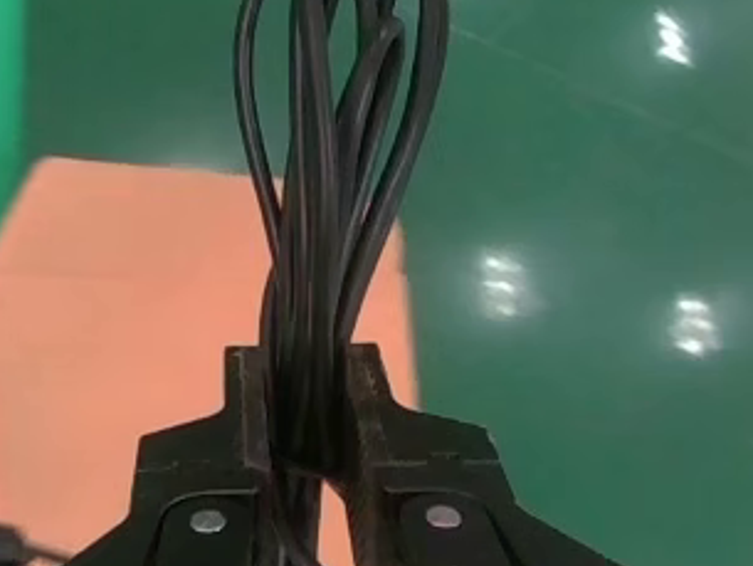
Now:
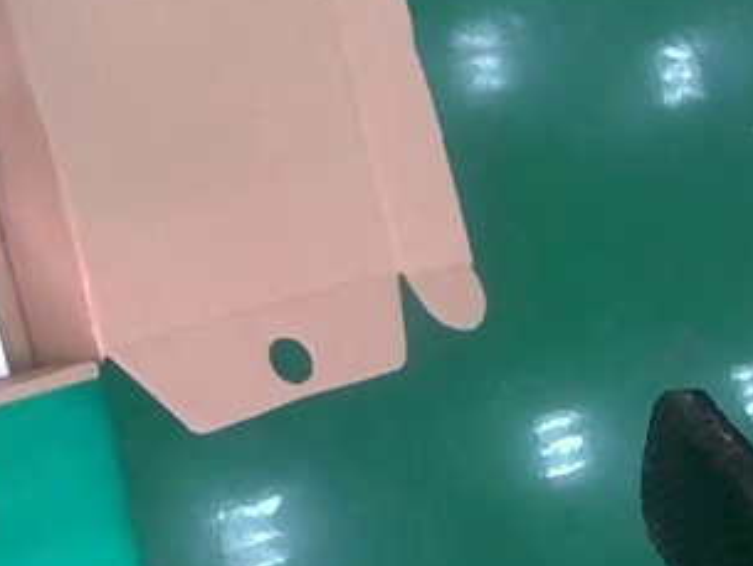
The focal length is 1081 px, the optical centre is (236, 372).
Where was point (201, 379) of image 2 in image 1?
out of view
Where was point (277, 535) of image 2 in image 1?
out of view
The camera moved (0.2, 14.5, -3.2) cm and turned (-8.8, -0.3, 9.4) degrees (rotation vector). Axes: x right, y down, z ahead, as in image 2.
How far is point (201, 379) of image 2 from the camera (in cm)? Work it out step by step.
Same point in image 1: out of view, so can't triangulate
Depth ≈ 47.7 cm
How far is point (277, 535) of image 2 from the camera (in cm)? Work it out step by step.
Same point in image 1: out of view, so can't triangulate
Depth ≈ 53.3 cm
